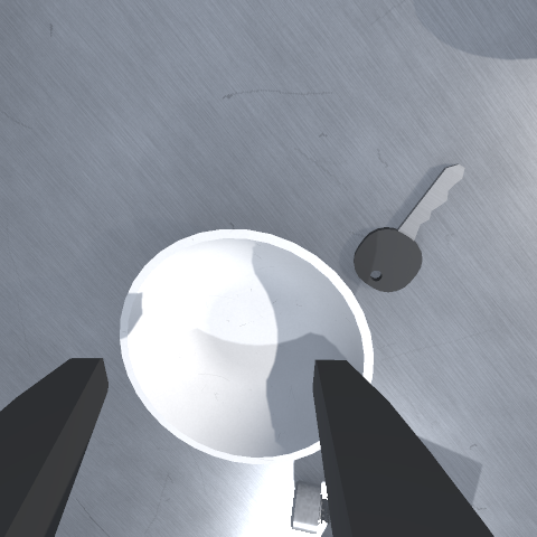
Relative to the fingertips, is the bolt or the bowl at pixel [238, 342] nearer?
the bowl
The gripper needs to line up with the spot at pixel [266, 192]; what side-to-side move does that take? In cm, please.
1.4 centimetres right
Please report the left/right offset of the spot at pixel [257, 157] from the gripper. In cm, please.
1.1 centimetres right
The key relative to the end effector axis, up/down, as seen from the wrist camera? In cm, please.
0.3 centimetres up
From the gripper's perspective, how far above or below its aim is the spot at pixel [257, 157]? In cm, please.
2.7 centimetres up
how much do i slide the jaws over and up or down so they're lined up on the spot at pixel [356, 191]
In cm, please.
4.5 centimetres right, 1.8 centimetres up
